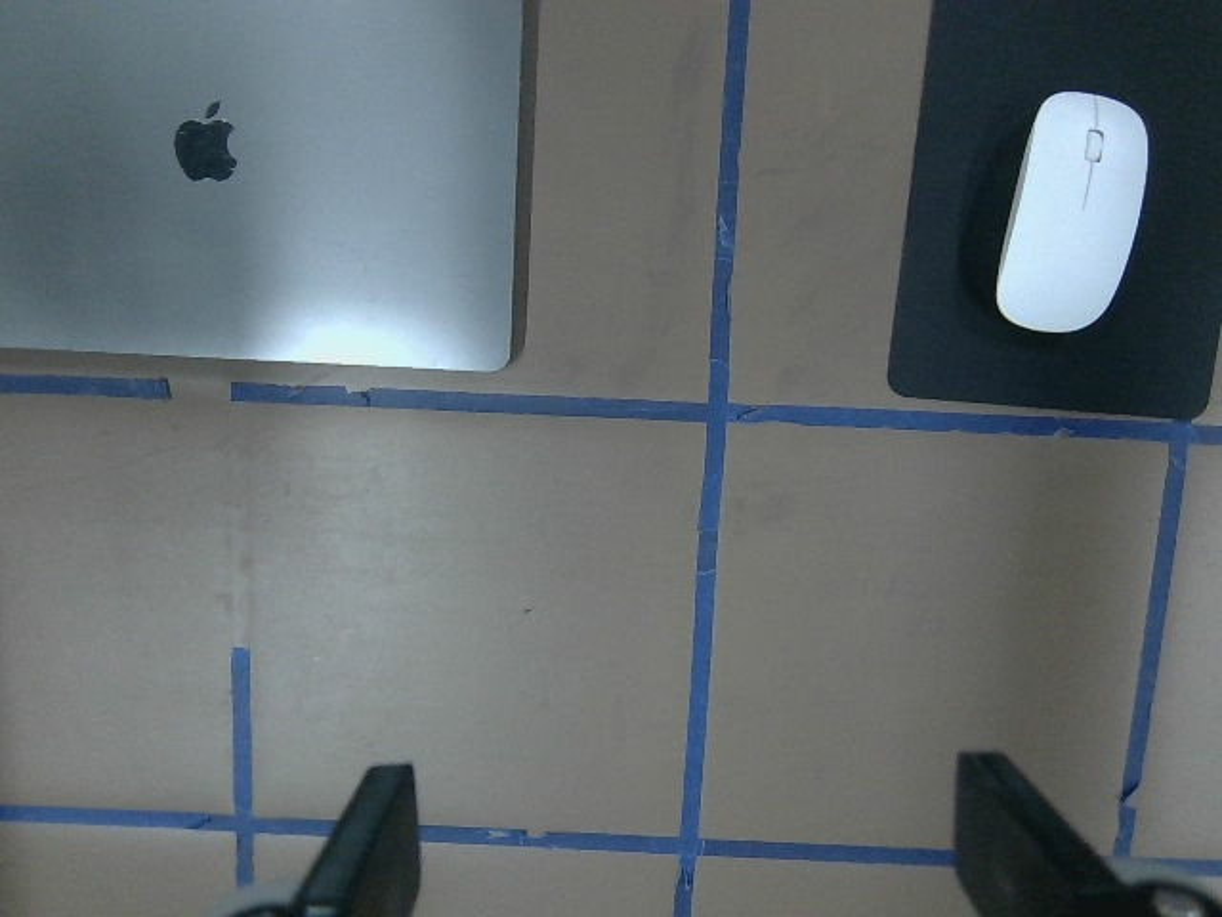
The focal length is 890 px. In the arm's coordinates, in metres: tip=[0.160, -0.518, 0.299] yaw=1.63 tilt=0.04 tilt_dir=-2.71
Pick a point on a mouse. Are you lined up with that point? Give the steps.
Mouse: at (1074, 211)
Spot straight below the gripper: (648, 526)
Error right in the image ≈ 0.201 m
Error up in the image ≈ 0.150 m
Image right, in the arm's axes = (cos(yaw), sin(yaw)) = (cos(1.63), sin(1.63)) = (-0.059, 0.998)
Image up, in the arm's axes = (-sin(yaw), cos(yaw)) = (-0.998, -0.059)
Move = error right × image right + error up × image up = 0.201 × (-0.059, 0.998) + 0.150 × (-0.998, -0.059) = (-0.162, 0.192) m
Goal = tip + move = (0.160, -0.518) + (-0.162, 0.192) = (-0.002, -0.326) m
Distance to move = √((-0.162)² + 0.192²) = 0.251 m
Lined up (within 0.02 m)? 0.251 ≥ 0.02, so no
